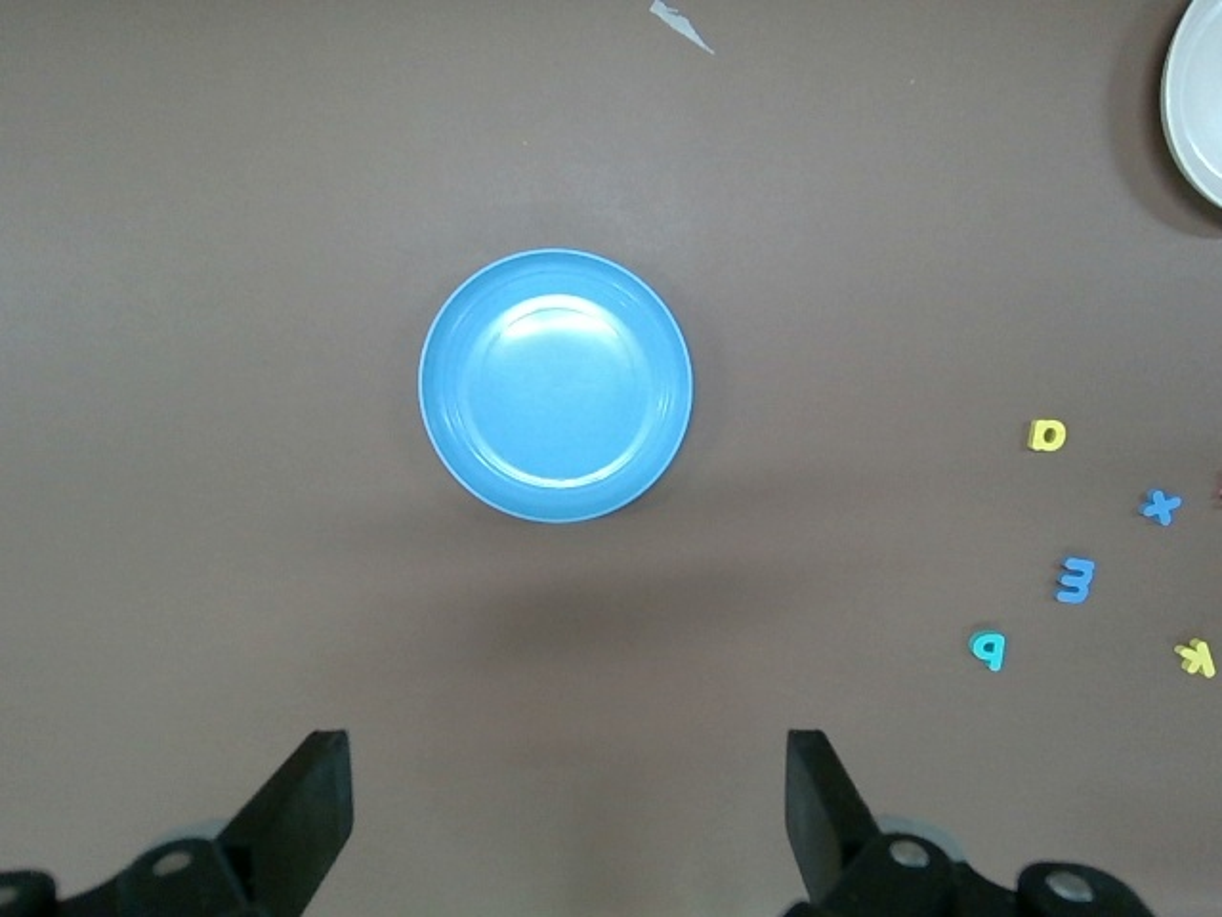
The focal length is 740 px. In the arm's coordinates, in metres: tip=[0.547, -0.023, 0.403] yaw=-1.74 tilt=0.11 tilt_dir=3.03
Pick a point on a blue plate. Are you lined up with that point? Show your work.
Blue plate: pixel (556, 384)
Going straight down, the gripper lands at: (599, 445)
Error right in the picture: about -0.032 m
Error up in the picture: about 0.045 m
Picture right, in the arm's axes = (cos(yaw), sin(yaw)) = (cos(-1.74), sin(-1.74)) = (-0.168, -0.986)
Picture up, in the arm's axes = (-sin(yaw), cos(yaw)) = (0.986, -0.168)
Move = error right * picture right + error up * picture up = -0.032 * (-0.168, -0.986) + 0.045 * (0.986, -0.168) = (0.050, 0.024) m
New position = tip + move = (0.547, -0.023) + (0.050, 0.024) = (0.597, 0.001) m
Length of the move = sqrt(0.050^2 + 0.024^2) = 0.055 m
Lined up (within 0.02 m)? 0.055 >= 0.02, so no
